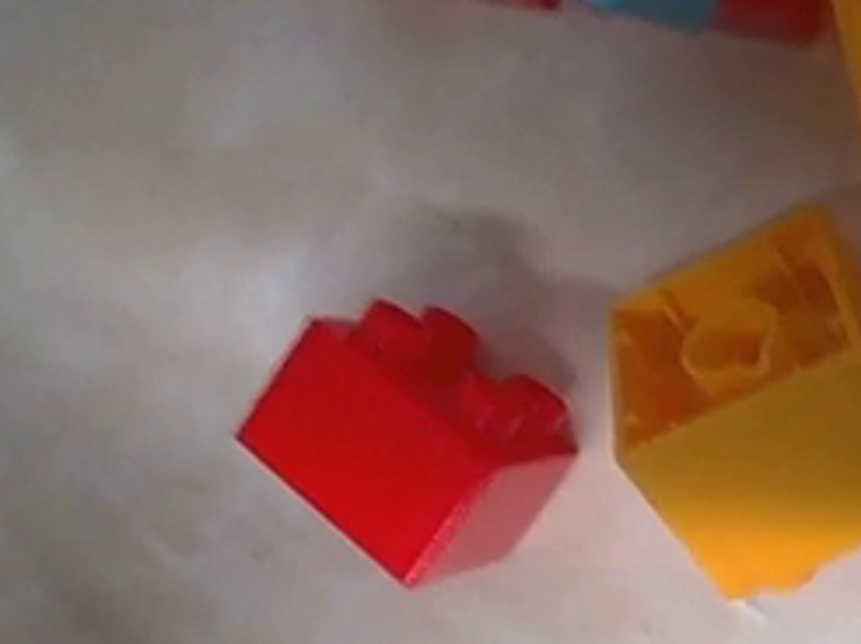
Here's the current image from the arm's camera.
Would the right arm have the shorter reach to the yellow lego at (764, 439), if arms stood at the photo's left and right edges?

yes

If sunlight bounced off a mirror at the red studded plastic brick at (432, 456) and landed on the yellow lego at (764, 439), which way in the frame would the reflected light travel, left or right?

right

